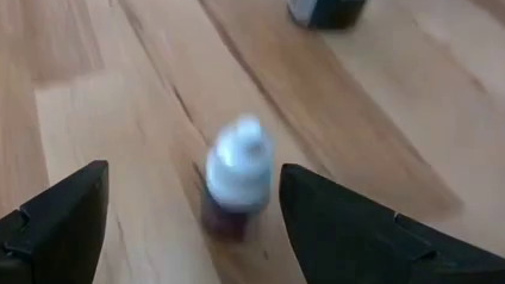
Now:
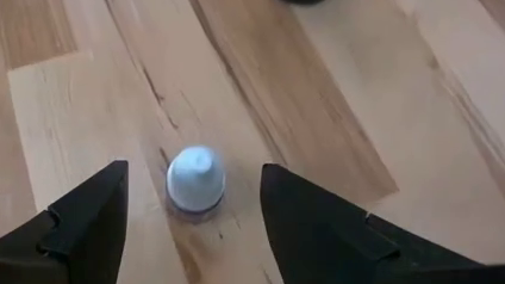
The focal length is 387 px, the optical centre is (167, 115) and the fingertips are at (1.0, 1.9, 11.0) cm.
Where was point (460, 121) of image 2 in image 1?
out of view
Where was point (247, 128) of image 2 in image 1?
[285, 142]
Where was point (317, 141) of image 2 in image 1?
[363, 156]
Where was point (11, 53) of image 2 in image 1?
[40, 72]
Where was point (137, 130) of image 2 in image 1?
[167, 143]
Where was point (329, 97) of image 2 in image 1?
[371, 115]
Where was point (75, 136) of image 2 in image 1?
[101, 148]
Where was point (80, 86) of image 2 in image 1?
[107, 101]
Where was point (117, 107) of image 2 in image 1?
[146, 122]
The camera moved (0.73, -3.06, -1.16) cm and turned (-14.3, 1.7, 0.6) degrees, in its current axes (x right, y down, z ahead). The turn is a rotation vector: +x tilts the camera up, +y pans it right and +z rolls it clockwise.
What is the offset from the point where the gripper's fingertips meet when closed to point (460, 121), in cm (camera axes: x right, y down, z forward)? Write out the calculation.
Match in image 1: out of view, so can't triangulate
Depth by eye ≈ 15.1 cm
Right of the camera ≈ 11.6 cm
Down from the camera ≈ 0.2 cm
From the fingertips = (right, down, depth) - fingertips = (11.6, 0.2, 15.1) - (1.0, 1.9, 11.0) = (10.6, -1.7, 4.1) cm
Would the fingertips close on that exact spot? no
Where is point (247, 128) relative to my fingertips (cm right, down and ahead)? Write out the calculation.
Match in image 1: (285, 142)
Lens distortion: small
With the camera's turn undone = (285, 142) rotated by (14.3, -1.7, -0.6) degrees = (274, 44)
Parallax in y = 44 - 128 = -84 px
Pixels from centre = 44 - 115 = -71 px
Depth = (focal length * move down - pixels from centre * move ahead) / parallax = (387 * (-3.06) - (-71) * (-1.16)) / (-84) = (-1184.22 - 82.36) / (-84) = -1266.58 / (-84) = 15.1 cm
Right of the camera = (x - centre x) * depth / focal length = (247 - 167) * 15.1 / 387 = 3.1 cm
Down from the camera = (y - centre y) * depth / focal length = (128 - 115) * 15.1 / 387 = 0.5 cm
From the fingertips = (right, down, depth) - fingertips = (3.1, 0.5, 15.1) - (1.0, 1.9, 11.0) = (2.1, -1.4, 4.1) cm
Would the fingertips close on that exact spot? no
